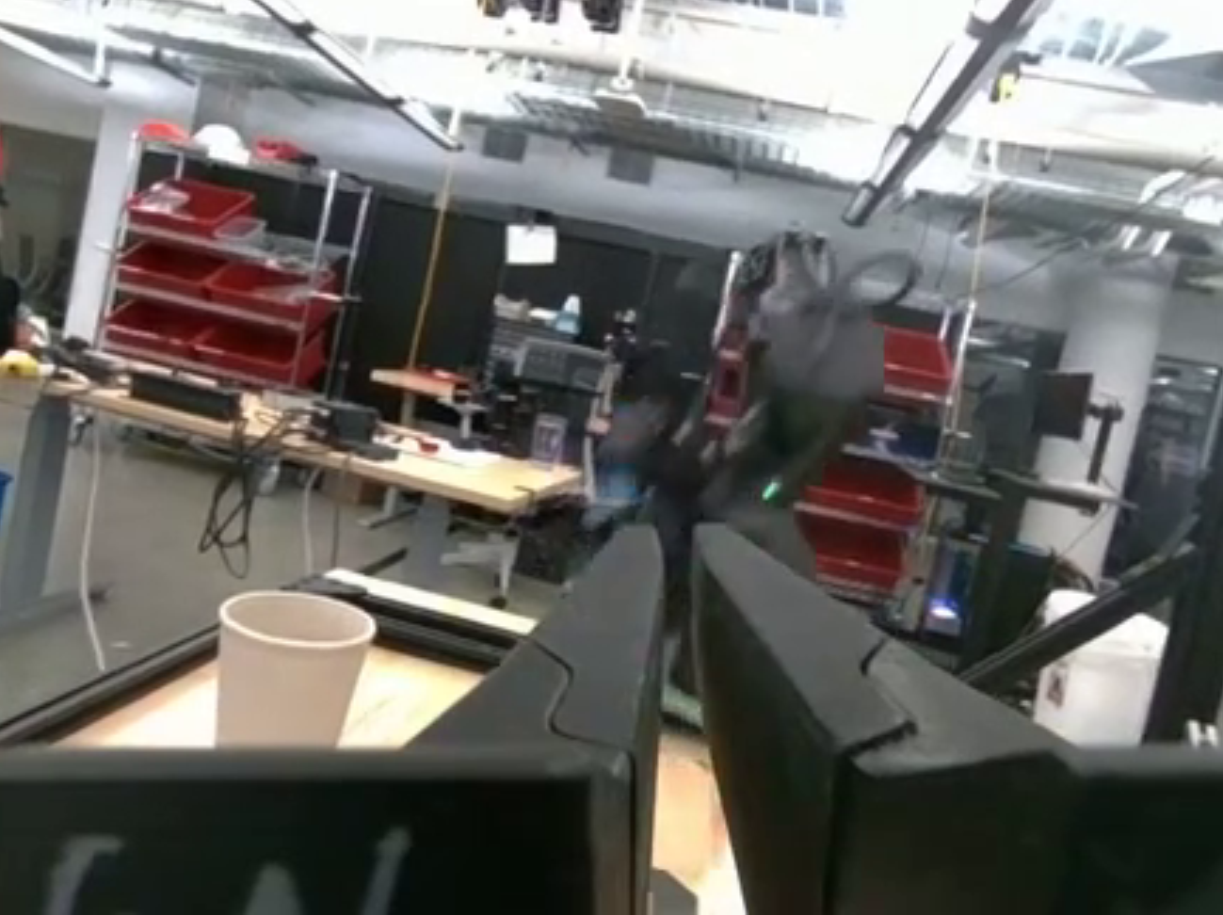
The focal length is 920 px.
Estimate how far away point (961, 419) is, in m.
3.919
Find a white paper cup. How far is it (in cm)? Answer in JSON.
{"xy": [272, 713], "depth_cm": 47.8}
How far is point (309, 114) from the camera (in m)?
5.248
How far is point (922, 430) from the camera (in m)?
3.993
